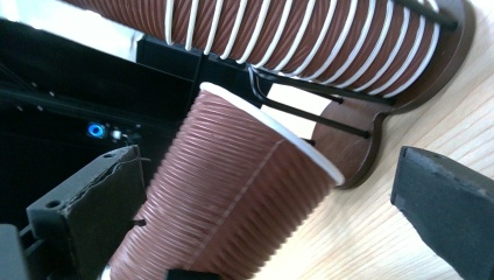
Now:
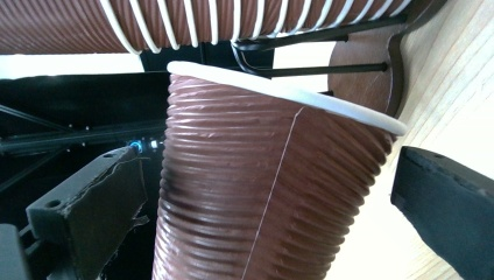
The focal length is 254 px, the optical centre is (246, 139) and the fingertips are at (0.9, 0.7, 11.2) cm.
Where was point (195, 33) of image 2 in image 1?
[230, 48]
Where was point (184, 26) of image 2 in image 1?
[225, 38]
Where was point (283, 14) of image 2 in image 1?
[307, 62]
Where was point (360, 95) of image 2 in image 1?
[338, 152]
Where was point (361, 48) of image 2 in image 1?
[351, 113]
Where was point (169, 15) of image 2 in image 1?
[217, 25]
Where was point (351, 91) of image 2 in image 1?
[331, 146]
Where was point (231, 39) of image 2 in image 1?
[255, 64]
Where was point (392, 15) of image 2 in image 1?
[385, 96]
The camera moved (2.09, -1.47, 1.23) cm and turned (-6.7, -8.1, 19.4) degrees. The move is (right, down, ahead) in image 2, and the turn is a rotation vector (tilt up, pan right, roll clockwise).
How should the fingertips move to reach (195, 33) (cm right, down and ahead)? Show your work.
Match in image 1: (230, 48)
Lens distortion: small
Corrected for the turn = (230, 48) rotated by (6.7, 8.1, -19.4) degrees = (230, 19)
Shift in x = 230 - 195 = 35 px
Pixels from centre = 230 - 246 = -16 px
Depth = (focal length * move right - pixels from centre * move ahead) / shift = (254 * 2.09 - (-16) * 1.23) / 35 = (530.86 - (-19.68)) / 35 = 550.54 / 35 = 15.7 cm
Right of the camera = (x - centre x) * depth / focal length = (195 - 246) * 15.7 / 254 = -3.2 cm
Down from the camera = (y - centre y) * depth / focal length = (33 - 139) * 15.7 / 254 = -6.6 cm
Offset = (right, down, depth) - fingertips = (-3.2, -6.6, 15.7) - (0.9, 0.7, 11.2) = (-4.1, -7.3, 4.5) cm
Would the fingertips close on that exact spot? no
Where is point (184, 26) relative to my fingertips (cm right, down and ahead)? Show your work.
Match in image 1: (225, 38)
Lens distortion: small
Corrected for the turn = (225, 38) rotated by (6.7, 8.1, -19.4) degrees = (221, 11)
Shift in x = 221 - 184 = 37 px
Pixels from centre = 221 - 246 = -25 px
Depth = (focal length * move right - pixels from centre * move ahead) / shift = (254 * 2.09 - (-25) * 1.23) / 37 = (530.86 - (-30.75)) / 37 = 561.61 / 37 = 15.2 cm
Right of the camera = (x - centre x) * depth / focal length = (184 - 246) * 15.2 / 254 = -3.7 cm
Down from the camera = (y - centre y) * depth / focal length = (26 - 139) * 15.2 / 254 = -6.8 cm
Offset = (right, down, depth) - fingertips = (-3.7, -6.8, 15.2) - (0.9, 0.7, 11.2) = (-4.6, -7.5, 4.0) cm
Would the fingertips close on that exact spot? no
